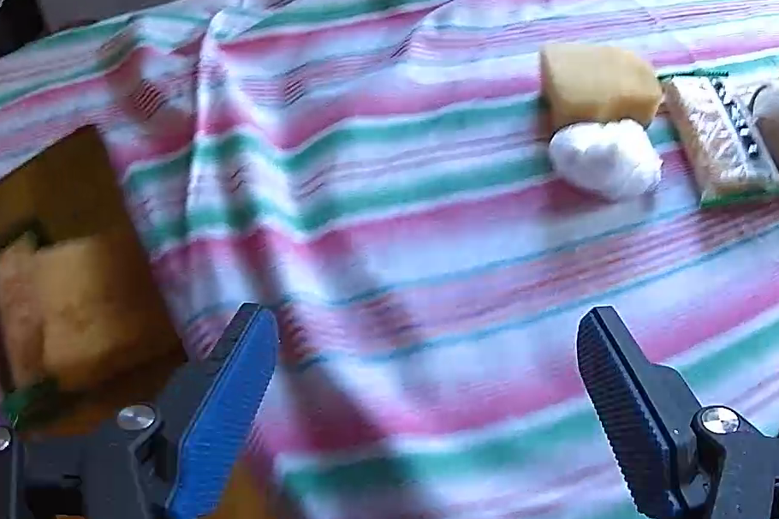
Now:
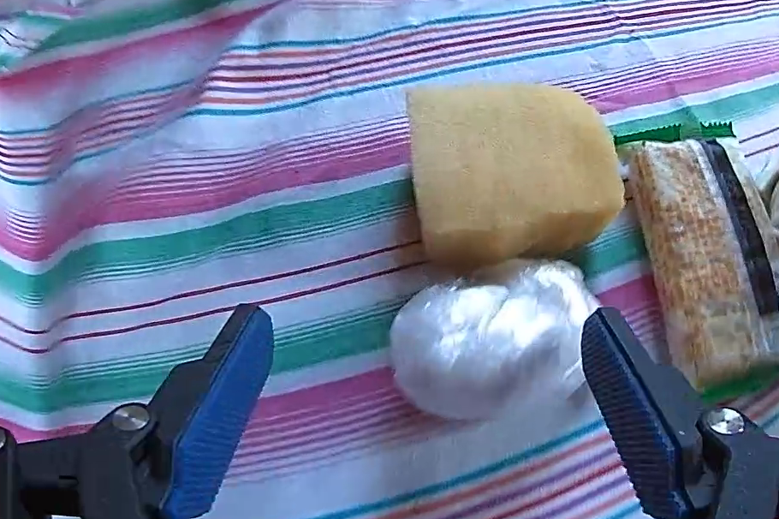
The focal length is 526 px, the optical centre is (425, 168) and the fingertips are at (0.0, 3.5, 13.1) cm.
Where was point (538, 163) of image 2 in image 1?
[616, 75]
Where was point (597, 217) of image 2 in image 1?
[649, 102]
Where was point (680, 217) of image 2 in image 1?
[696, 111]
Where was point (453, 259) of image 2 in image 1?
[573, 120]
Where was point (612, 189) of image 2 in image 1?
[656, 92]
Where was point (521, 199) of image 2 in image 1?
[609, 90]
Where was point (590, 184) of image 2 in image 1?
[643, 87]
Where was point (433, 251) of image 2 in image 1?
[560, 122]
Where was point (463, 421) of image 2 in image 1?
[589, 198]
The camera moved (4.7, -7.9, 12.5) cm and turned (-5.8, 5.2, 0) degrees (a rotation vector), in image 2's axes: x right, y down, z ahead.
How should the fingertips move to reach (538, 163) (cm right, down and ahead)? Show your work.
In image 1: (616, 75)
Lens distortion: small
Without the rotation = (616, 75) rotated by (5.8, -5.2, 0) degrees = (567, 22)
Disparity in y = 22 - 163 = -141 px
Pixels from centre = 22 - 168 = -146 px
Depth = (focal length × move down - pixels from centre × move ahead) / disparity = (526 × (-7.9) - (-146) × 12.5) / (-141) = (-4155.4 - (-1825)) / (-141) = -2330.4 / (-141) = 16.5 cm
Right of the camera = (x - centre x) × depth / focal length = (538 - 425) × 16.5 / 526 = 3.5 cm
Down from the camera = (y - centre y) × depth / focal length = (163 - 168) × 16.5 / 526 = -0.2 cm
From the fingertips = (right, down, depth) - fingertips = (3.5, -0.2, 16.5) - (0.0, 3.5, 13.1) = (3.5, -3.7, 3.4) cm
Is that point where the fingertips would close? no
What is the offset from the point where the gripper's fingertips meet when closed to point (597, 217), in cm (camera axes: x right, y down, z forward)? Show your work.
In image 1: (649, 102)
Lens distortion: noticeable, but triangulation still works here
Without the rotation = (649, 102) rotated by (5.8, -5.2, 0) degrees = (598, 50)
Disparity in y = 50 - 217 = -167 px
Pixels from centre = 50 - 168 = -118 px
Depth = (focal length × move down - pixels from centre × move ahead) / disparity = (526 × (-7.9) - (-118) × 12.5) / (-167) = (-4155.4 - (-1475)) / (-167) = -2680.4 / (-167) = 16.1 cm
Right of the camera ≈ 5.5 cm
Down from the camera ≈ 1.5 cm
From the fingertips = (right, down, depth) - fingertips = (5.5, 1.5, 16.1) - (0.0, 3.5, 13.1) = (5.5, -2.0, 3.0) cm
Is that point where the fingertips would close? no
